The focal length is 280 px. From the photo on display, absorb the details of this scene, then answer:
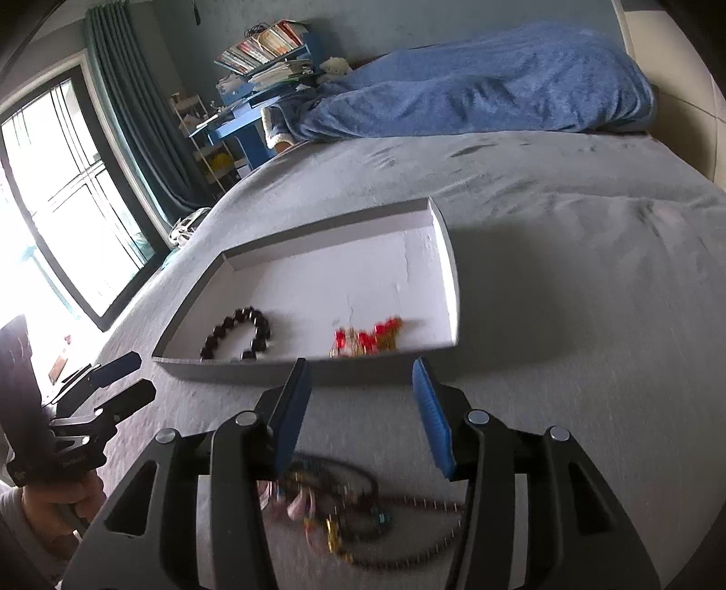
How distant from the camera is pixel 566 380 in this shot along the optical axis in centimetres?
13.5

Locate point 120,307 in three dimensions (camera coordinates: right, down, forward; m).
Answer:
(-1.780, 0.073, 1.504)

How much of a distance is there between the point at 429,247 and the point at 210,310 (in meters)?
0.273

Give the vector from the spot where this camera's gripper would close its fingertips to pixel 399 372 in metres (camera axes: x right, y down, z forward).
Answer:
(0.023, 0.010, 0.037)

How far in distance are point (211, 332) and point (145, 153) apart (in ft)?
6.332

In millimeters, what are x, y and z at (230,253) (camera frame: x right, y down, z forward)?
(-182, -63, 359)

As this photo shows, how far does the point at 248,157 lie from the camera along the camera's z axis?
1664 millimetres

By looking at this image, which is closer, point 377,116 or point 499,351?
point 499,351

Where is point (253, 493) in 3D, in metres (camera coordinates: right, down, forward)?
(-0.024, 0.045, 0.049)

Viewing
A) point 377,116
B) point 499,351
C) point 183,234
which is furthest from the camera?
point 183,234

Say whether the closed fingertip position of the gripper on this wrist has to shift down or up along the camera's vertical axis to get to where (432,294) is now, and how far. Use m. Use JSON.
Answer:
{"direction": "up", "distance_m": 0.039}

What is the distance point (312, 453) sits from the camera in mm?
157

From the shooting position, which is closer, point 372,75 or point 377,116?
point 377,116

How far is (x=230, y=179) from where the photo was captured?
1.943 m

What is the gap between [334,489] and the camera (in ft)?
0.419

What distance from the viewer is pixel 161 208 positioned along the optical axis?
1536 millimetres

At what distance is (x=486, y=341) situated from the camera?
180mm

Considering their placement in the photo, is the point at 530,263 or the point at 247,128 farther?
the point at 247,128

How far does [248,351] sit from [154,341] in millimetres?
223

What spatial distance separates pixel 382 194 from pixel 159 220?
197.9cm

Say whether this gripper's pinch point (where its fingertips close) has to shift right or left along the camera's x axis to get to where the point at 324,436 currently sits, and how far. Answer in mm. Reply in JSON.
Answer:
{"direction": "left", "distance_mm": 24}

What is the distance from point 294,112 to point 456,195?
2.835 feet

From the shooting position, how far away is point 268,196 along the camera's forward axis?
60.9 cm

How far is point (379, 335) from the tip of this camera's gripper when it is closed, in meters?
0.073

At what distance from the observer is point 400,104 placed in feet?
2.400

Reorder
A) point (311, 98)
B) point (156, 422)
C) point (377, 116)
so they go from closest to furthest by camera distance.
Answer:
point (156, 422) → point (377, 116) → point (311, 98)

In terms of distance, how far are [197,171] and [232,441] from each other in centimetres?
228.7
